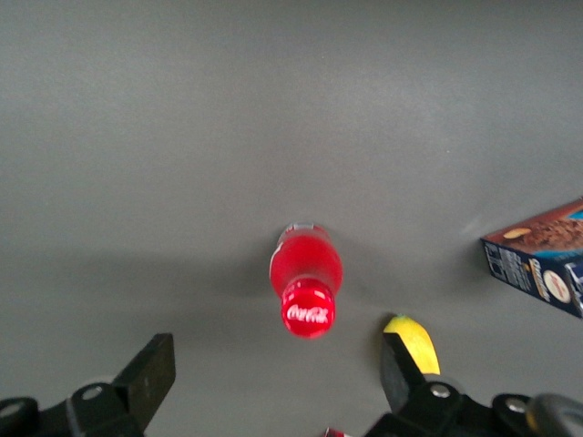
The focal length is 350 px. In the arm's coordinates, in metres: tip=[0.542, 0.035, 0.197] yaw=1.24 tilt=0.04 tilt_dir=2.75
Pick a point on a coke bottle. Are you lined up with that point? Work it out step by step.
Coke bottle: at (306, 275)
Spot straight below the gripper: (276, 320)
Error right in the image ≈ 0.016 m
Error up in the image ≈ 0.018 m
Image right, in the arm's axes = (cos(yaw), sin(yaw)) = (cos(1.24), sin(1.24)) = (0.325, 0.946)
Image up, in the arm's axes = (-sin(yaw), cos(yaw)) = (-0.946, 0.325)
Move = error right * image right + error up * image up = 0.016 * (0.325, 0.946) + 0.018 * (-0.946, 0.325) = (-0.012, 0.021) m
Target = tip + move = (0.542, 0.035) + (-0.012, 0.021) = (0.530, 0.056) m
Length of the move = sqrt((-0.012)^2 + 0.021^2) = 0.024 m
Lined up (within 0.02 m)? 0.024 >= 0.02, so no
